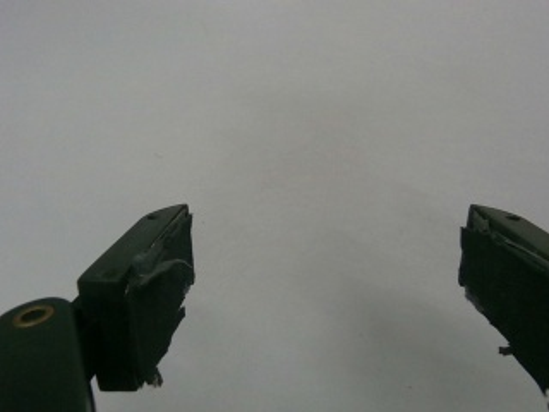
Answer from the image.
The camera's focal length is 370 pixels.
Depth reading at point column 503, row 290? ~7.7cm.
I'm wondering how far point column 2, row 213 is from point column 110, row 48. ~10.6cm.
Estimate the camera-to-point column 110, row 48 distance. ~21.5cm.
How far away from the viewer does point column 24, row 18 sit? ~23.5cm.
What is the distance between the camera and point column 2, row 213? ~17.1cm.
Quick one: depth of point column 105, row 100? ~19.6cm.
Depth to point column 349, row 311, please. ~13.9cm.
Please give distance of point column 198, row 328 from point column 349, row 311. ~5.7cm.
